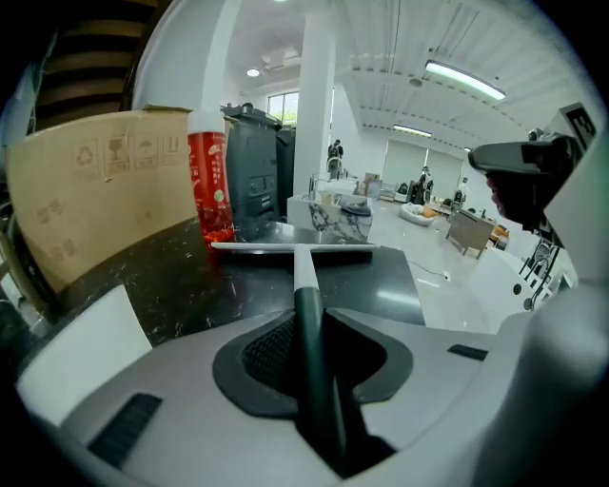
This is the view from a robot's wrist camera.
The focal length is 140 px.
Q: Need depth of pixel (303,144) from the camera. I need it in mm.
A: Roughly 1061 mm.
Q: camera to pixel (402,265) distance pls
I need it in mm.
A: It's 218 mm away.
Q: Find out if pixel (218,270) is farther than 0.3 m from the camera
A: no
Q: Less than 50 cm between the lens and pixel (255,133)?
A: no
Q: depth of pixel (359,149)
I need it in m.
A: It's roughly 4.225 m from the lens.
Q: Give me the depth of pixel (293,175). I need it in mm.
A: It's roughly 1332 mm from the lens.
